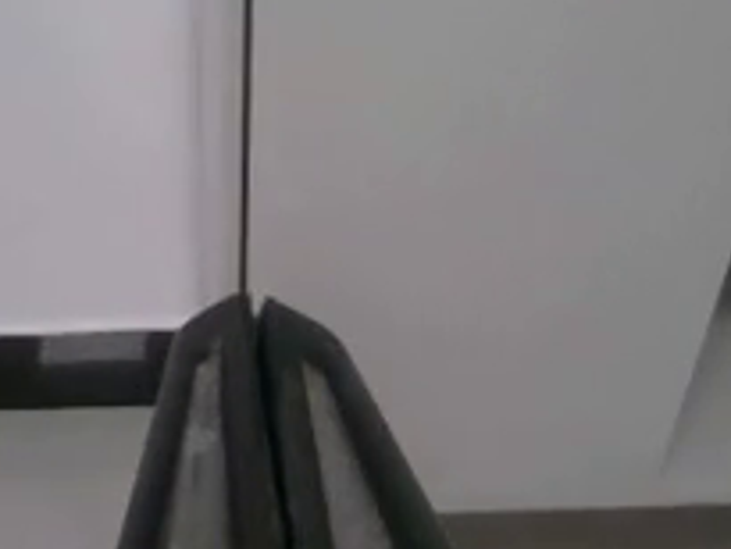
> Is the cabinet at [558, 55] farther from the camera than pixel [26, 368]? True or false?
false
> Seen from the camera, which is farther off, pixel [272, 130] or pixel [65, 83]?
pixel [65, 83]
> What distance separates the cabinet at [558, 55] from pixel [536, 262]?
around 89 mm
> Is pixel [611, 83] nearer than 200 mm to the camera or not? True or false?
false
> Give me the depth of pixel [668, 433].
around 568 mm
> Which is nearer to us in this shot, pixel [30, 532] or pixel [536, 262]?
pixel [536, 262]
